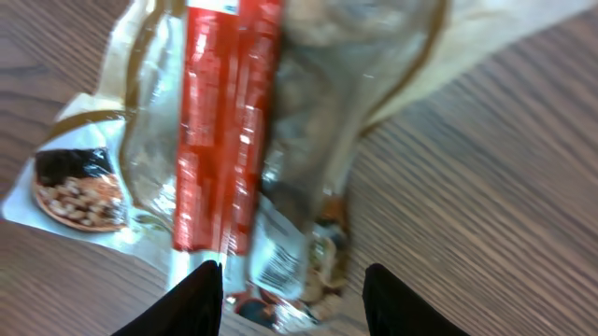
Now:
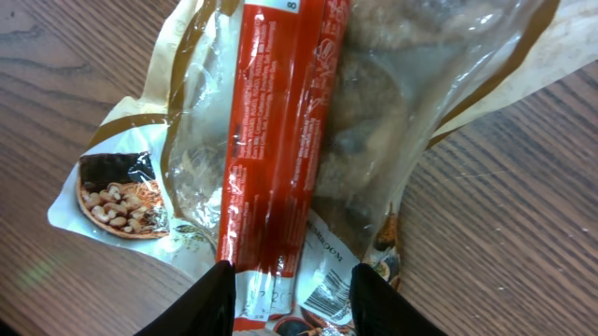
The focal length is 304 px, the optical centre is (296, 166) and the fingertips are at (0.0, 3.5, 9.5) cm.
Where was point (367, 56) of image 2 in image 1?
[301, 53]
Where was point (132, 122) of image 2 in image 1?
[88, 119]
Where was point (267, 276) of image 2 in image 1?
[222, 255]
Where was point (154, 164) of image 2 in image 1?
[112, 159]
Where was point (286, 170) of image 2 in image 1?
[234, 155]
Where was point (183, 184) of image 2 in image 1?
[140, 175]
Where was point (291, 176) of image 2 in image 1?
[238, 162]
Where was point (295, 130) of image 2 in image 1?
[240, 119]
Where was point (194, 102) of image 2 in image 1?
[150, 98]
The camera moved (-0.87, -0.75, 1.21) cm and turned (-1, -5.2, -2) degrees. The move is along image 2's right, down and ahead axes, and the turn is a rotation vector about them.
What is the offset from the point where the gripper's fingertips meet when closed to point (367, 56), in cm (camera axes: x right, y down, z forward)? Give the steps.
Match in image 1: (301, 53)
Lens distortion: small
With the camera's turn undone = (301, 53) rotated by (1, 5.2, 2) degrees = (333, 47)
Parallax in x = 333 - 367 = -34 px
Pixels from centre = 333 - 296 = 37 px
Depth = (focal length * move right - pixels from centre * move ahead) / parallax = (304 * (-0.87) - 37 * 1.21) / (-34) = (-264.48 - 44.77) / (-34) = -309.25 / (-34) = 9.1 cm
Right of the camera = (x - centre x) * depth / focal length = (367 - 296) * 9.1 / 304 = 2.1 cm
Down from the camera = (y - centre y) * depth / focal length = (56 - 166) * 9.1 / 304 = -3.3 cm
Offset = (right, down, depth) - fingertips = (2.1, -3.3, 9.1) - (0.0, 3.5, 9.5) = (2.1, -6.8, -0.4) cm
Between the fingers? no
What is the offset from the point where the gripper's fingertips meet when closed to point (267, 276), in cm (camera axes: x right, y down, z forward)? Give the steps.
Match in image 1: (222, 255)
Lens distortion: small
With the camera's turn undone = (222, 255) rotated by (1, 5.2, 2) degrees = (248, 246)
Parallax in y = 246 - 276 = -30 px
Pixels from centre = 246 - 166 = 80 px
Depth = (focal length * move down - pixels from centre * move ahead) / parallax = (304 * (-0.75) - 80 * 1.21) / (-30) = (-228 - 96.8) / (-30) = -324.8 / (-30) = 10.8 cm
Right of the camera = (x - centre x) * depth / focal length = (267 - 296) * 10.8 / 304 = -1.0 cm
Down from the camera = (y - centre y) * depth / focal length = (276 - 166) * 10.8 / 304 = 3.9 cm
Offset = (right, down, depth) - fingertips = (-1.0, 3.9, 10.8) - (0.0, 3.5, 9.5) = (-1.0, 0.4, 1.3) cm
Between the fingers? maybe
